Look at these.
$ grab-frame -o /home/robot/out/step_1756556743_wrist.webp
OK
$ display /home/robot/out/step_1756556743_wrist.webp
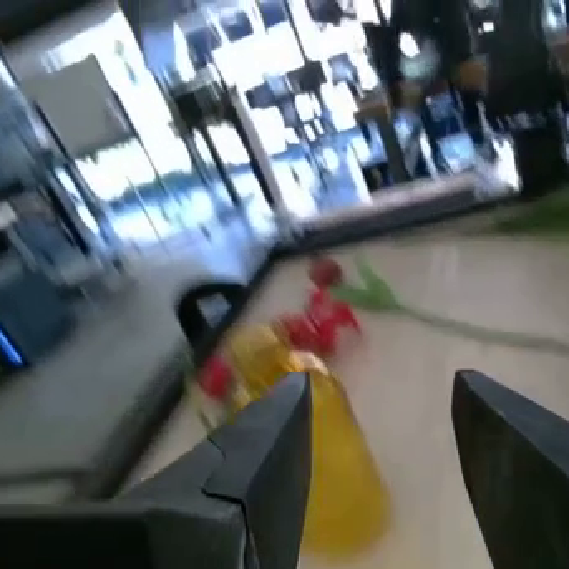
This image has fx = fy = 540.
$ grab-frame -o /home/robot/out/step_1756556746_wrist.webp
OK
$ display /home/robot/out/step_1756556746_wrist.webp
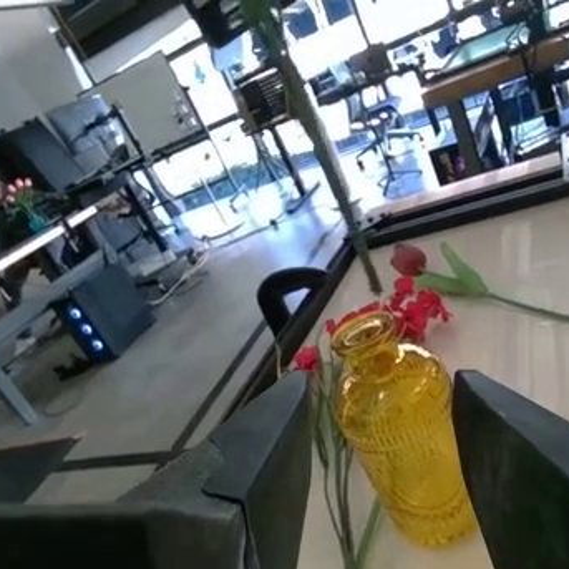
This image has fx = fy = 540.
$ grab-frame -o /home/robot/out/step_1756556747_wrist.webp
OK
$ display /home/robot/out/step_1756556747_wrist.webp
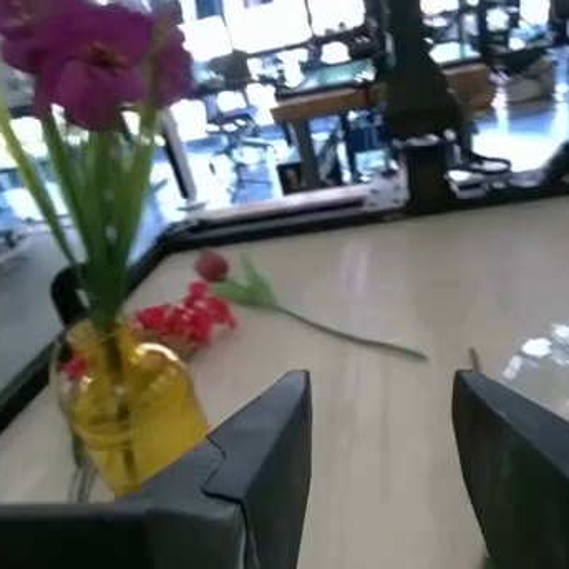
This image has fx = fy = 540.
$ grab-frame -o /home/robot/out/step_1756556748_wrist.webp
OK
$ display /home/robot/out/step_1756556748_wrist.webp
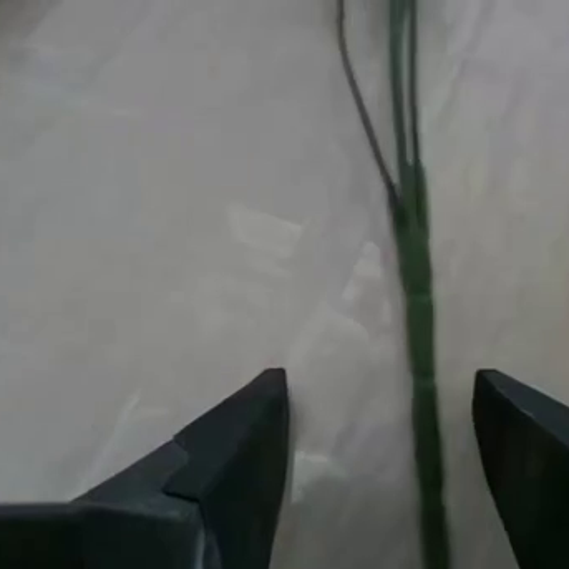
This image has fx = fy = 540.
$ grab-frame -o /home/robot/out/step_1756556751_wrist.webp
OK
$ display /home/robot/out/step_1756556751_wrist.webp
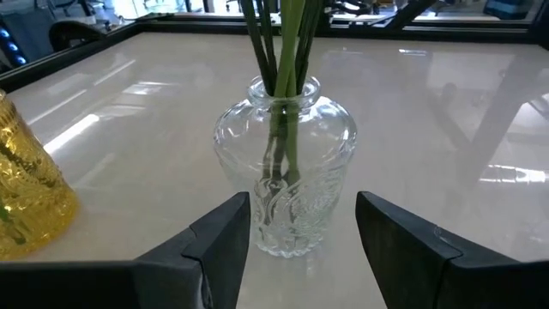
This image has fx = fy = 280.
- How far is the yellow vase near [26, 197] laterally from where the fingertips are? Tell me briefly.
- That's 16.0 cm left.
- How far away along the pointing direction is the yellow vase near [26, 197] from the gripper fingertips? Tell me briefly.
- 4.9 cm along the approach axis.
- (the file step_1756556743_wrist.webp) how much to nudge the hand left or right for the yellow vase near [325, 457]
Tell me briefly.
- Should be 1.4 cm left.
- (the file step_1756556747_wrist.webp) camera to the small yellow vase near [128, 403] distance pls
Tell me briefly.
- Close to 27.0 cm.
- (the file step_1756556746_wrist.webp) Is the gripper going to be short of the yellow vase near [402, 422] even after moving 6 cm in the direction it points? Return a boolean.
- True
